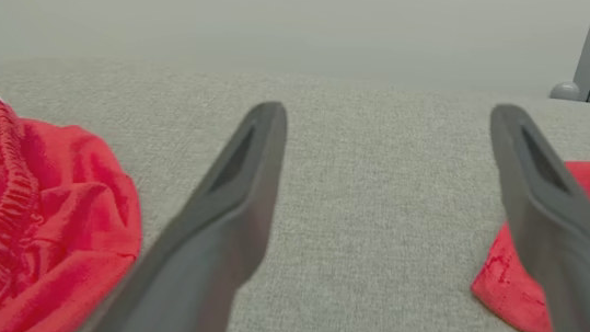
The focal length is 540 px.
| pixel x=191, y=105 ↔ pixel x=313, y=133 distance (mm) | 94 |
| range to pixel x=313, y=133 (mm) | 368 |
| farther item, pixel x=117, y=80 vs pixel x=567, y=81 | pixel x=567, y=81 |
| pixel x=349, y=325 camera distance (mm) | 245 |
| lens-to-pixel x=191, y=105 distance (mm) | 402 |
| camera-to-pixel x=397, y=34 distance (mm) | 699 |
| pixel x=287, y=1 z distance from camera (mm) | 704 |
